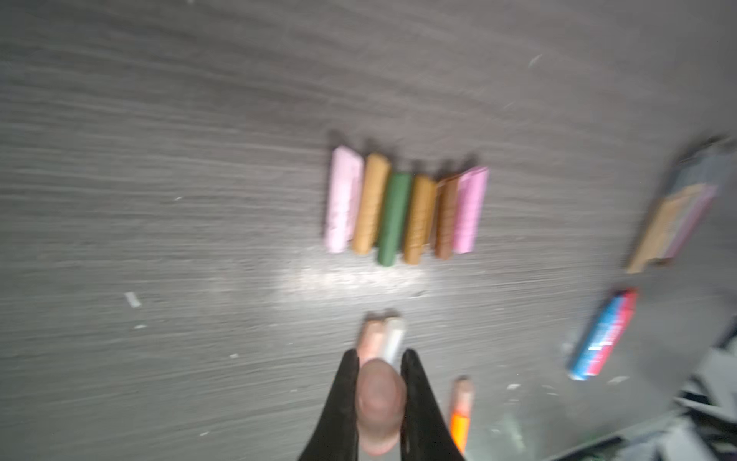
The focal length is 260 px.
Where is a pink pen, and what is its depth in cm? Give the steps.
Pixel: (472, 183)
Opposite edges: (459, 253), (475, 167)
Size in the image = sqrt((475 - 459)**2 + (253 - 167)**2) = 87 px
True size ~ 5.8 cm
Distance from the camera = focal length * true size / size in the image = 260 * 5.8 / 87 = 17.3 cm
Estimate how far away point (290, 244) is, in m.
0.160
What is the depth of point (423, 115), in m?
0.155
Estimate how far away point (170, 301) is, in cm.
15.1
